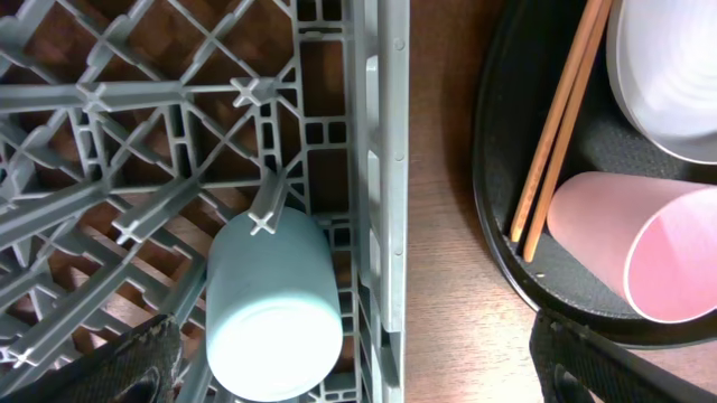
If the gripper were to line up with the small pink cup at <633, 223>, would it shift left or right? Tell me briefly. I'd say right.
